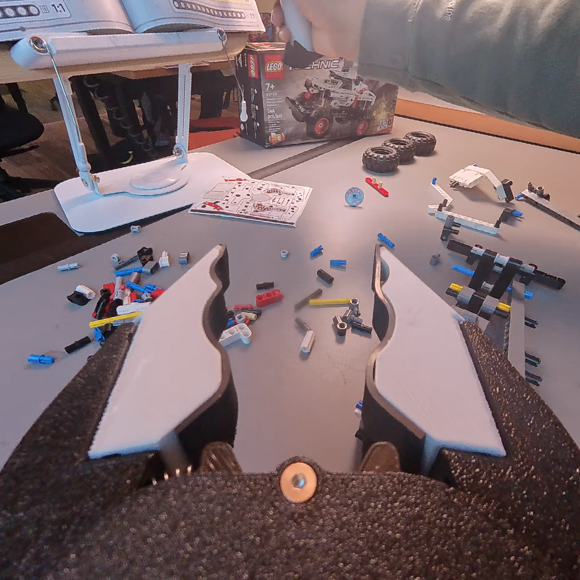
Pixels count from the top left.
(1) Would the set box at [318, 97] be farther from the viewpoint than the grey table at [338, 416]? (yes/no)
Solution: yes
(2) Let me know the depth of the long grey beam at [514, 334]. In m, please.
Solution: around 0.173 metres
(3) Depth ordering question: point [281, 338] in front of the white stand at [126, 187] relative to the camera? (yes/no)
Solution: yes
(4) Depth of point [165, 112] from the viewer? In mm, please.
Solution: around 2152 millimetres
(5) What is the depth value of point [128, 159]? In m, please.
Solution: around 1.923 metres
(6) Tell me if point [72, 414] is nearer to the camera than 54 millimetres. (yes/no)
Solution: no
